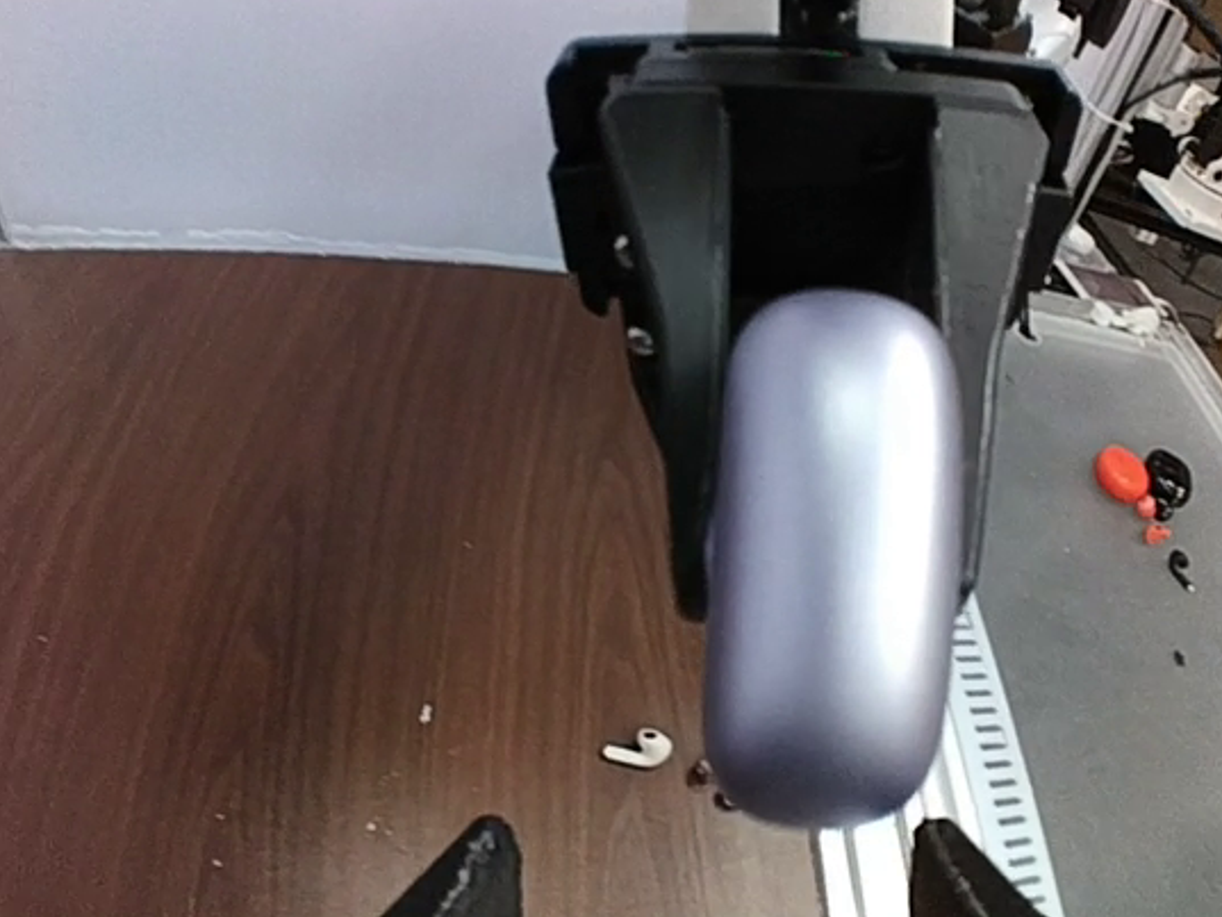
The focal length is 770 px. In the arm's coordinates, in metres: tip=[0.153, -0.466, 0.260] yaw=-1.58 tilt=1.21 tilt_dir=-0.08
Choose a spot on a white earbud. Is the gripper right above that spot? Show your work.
White earbud: at (654, 747)
Where the gripper would land: (715, 860)
Offset right in the image ≈ 0.015 m (measured parallel to the ground, though from here the point appears left of the landing spot)
Offset up in the image ≈ 0.118 m
Image right, in the arm's axes = (cos(yaw), sin(yaw)) = (cos(-1.58), sin(-1.58)) = (-0.009, -1.000)
Image up, in the arm's axes = (-sin(yaw), cos(yaw)) = (1.000, -0.009)
Move = offset right × image right + offset up × image up = 0.015 × (-0.009, -1.000) + 0.118 × (1.000, -0.009) = (0.118, -0.016) m
Target = tip + move = (0.153, -0.466) + (0.118, -0.016) = (0.271, -0.482) m
Distance to move = √(0.118² + (-0.016)²) = 0.119 m
Lined up (within 0.02 m)? 0.119 ≥ 0.02, so no
